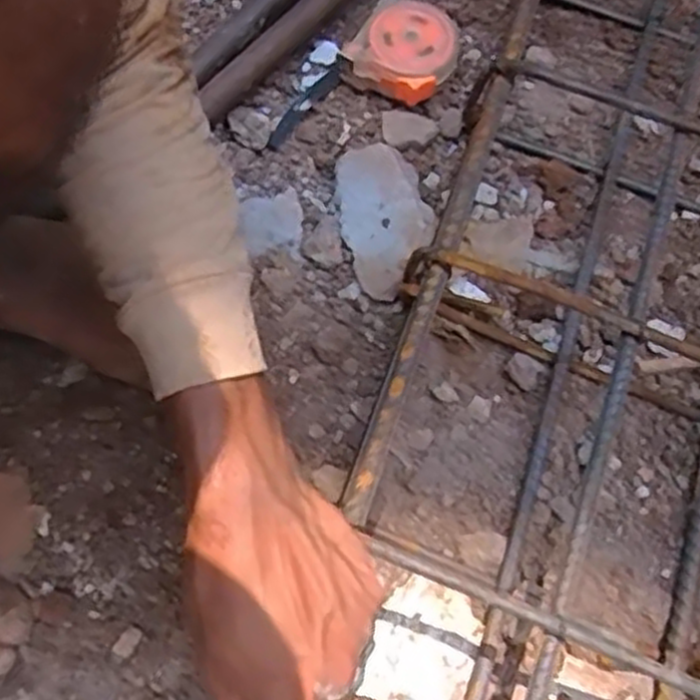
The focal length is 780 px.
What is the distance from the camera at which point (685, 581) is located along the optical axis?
1.625 feet

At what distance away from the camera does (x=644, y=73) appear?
622mm

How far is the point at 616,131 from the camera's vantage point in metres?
0.604

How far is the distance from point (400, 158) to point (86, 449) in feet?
1.007

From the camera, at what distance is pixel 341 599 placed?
36.2 centimetres

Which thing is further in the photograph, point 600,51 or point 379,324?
point 600,51

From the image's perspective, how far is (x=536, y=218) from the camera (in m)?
0.575

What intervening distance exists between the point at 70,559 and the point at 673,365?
425mm

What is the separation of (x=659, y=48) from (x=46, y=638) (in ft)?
2.063

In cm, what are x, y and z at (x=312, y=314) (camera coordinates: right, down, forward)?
(-2.7, -2.7, 55.6)

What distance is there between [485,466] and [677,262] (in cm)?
21.7

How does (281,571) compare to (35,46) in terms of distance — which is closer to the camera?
(35,46)

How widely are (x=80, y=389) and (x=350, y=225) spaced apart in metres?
0.223

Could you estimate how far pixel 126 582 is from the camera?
50.9 centimetres

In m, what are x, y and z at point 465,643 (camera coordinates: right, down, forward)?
(0.068, 0.172, 0.485)

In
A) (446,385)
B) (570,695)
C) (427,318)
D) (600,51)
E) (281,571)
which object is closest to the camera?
(281,571)

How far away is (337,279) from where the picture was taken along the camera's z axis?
55.9 cm

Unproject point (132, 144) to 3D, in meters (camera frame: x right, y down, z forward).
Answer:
(-0.105, -0.099, 0.363)

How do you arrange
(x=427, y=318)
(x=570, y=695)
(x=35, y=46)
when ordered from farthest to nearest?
(x=570, y=695), (x=427, y=318), (x=35, y=46)

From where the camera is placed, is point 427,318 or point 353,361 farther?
point 353,361

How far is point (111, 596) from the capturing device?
50.8 cm

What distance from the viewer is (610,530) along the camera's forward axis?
20.57 inches

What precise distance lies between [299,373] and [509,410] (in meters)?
0.147
